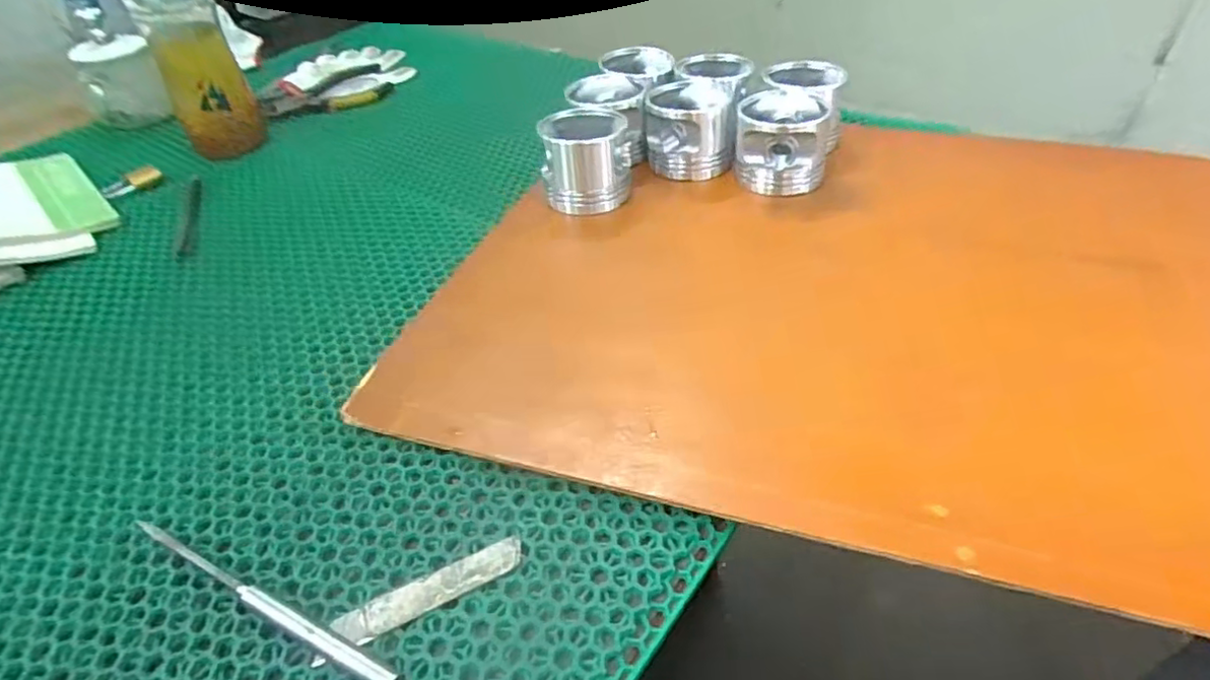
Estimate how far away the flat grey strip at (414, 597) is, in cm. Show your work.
Edges: (341, 635), (521, 545)
Physical size across the view ≈ 9.9 cm
Size in the image = √((521 − 341)² + (635 − 545)²) = 201 px
Focal length ≈ 650 px
Depth = focal length × physical size ÷ size in the image = 650 × 9.9 ÷ 201 = 32.0 cm
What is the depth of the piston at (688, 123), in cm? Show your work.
Edges: (690, 78), (689, 181)
Physical size across the view ≈ 9.8 cm
Size in the image = √((690 − 689)² + (181 − 78)²) = 103 px
Depth = focal length × physical size ÷ size in the image = 650 × 9.8 ÷ 103 = 61.8 cm
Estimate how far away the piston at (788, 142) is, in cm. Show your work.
Edges: (780, 88), (780, 197)
Physical size across the view ≈ 9.8 cm
Size in the image = 197 − 88 = 109 px
Depth = focal length × physical size ÷ size in the image = 650 × 9.8 ÷ 109 = 58.4 cm
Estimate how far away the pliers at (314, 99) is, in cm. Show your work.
Edges: (260, 106), (390, 84)
Physical size across the view ≈ 16.4 cm
Size in the image = √((390 − 260)² + (106 − 84)²) = 132 px
Depth = focal length × physical size ÷ size in the image = 650 × 16.4 ÷ 132 = 80.8 cm
